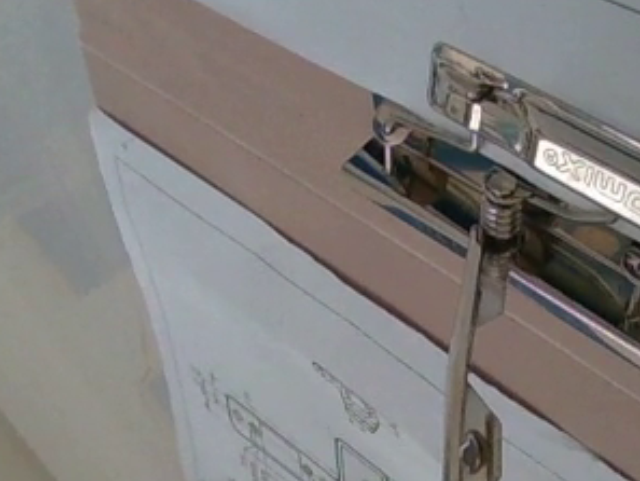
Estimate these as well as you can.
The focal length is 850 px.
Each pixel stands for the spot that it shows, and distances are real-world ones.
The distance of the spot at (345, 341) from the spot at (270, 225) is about 1.3 inches.
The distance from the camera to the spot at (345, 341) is 7.9 inches.
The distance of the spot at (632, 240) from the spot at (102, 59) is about 6.0 inches.
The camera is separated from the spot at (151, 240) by 10.2 inches.
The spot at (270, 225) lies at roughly 7.9 inches from the camera.
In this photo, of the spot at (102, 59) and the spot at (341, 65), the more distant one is the spot at (102, 59).
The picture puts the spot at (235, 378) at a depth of 10.7 inches.
